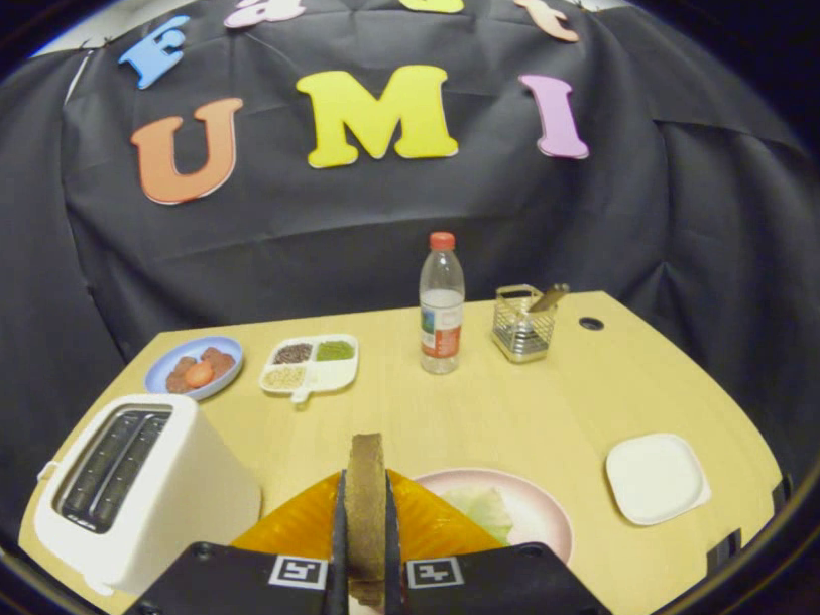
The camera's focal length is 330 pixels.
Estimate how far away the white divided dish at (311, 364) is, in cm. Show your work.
Actual size: about 16.1 cm
Opposite edges: (261, 373), (357, 365)
Apparent size = sqrt((357 - 261)^2 + (373 - 365)^2) = 96 px
Depth = focal length * actual size / apparent size = 330 * 16.1 / 96 = 55.3 cm
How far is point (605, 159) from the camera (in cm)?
61.3
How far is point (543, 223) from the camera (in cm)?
73.9
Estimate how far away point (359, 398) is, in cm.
46.3
